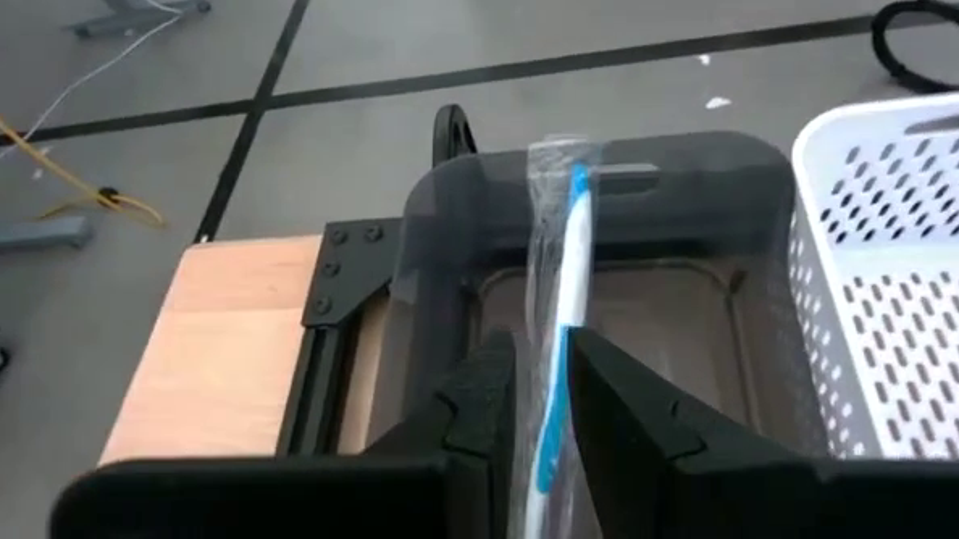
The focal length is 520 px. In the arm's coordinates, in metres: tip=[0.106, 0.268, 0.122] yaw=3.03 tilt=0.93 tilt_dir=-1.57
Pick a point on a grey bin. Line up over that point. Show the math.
Grey bin: pixel (615, 265)
Going straight down, the gripper lands at: (557, 437)
Gap right in the picture ≈ 0.033 m
Gap up in the picture ≈ 0.091 m
Picture right, in the arm's axes = (cos(yaw), sin(yaw)) = (cos(3.03), sin(3.03)) = (-0.994, 0.111)
Picture up, in the arm's axes = (-sin(yaw), cos(yaw)) = (-0.111, -0.994)
Move = gap right × picture right + gap up × picture up = 0.033 × (-0.994, 0.111) + 0.091 × (-0.111, -0.994) = (-0.043, -0.087) m
Goal = tip + move = (0.106, 0.268) + (-0.043, -0.087) = (0.063, 0.181) m
Distance to move = √((-0.043)² + (-0.087)²) = 0.097 m
Lined up before the move (within 0.02 m)? 0.097 ≥ 0.02, so no
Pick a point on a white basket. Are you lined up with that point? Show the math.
White basket: pixel (914, 265)
Going straight down, the gripper lands at: (557, 437)
Gap right in the picture ≈ 0.158 m
Gap up in the picture ≈ 0.073 m
Picture right, in the arm's axes = (cos(yaw), sin(yaw)) = (cos(3.03), sin(3.03)) = (-0.994, 0.111)
Picture up, in the arm's axes = (-sin(yaw), cos(yaw)) = (-0.111, -0.994)
Move = gap right × picture right + gap up × picture up = 0.158 × (-0.994, 0.111) + 0.073 × (-0.111, -0.994) = (-0.165, -0.055) m
Goal = tip + move = (0.106, 0.268) + (-0.165, -0.055) = (-0.059, 0.213) m
Distance to move = √((-0.165)² + (-0.055)²) = 0.174 m
Lined up (within 0.02 m)? 0.174 ≥ 0.02, so no
